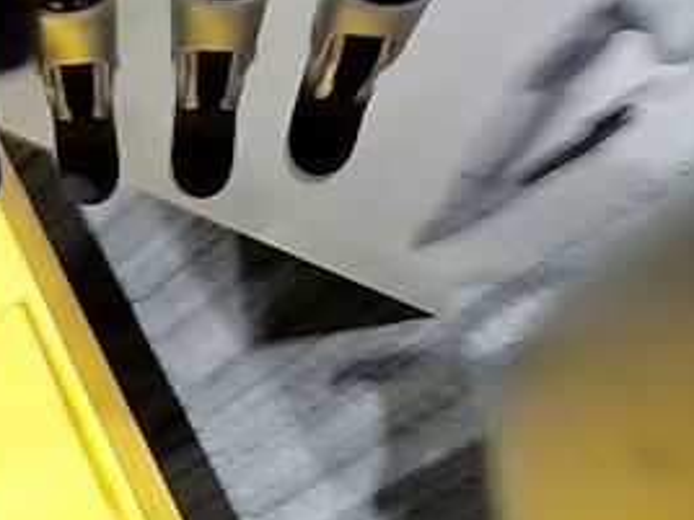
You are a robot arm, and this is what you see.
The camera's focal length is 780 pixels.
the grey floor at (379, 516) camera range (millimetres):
526
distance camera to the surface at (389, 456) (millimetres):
529
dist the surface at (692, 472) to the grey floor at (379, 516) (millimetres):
430
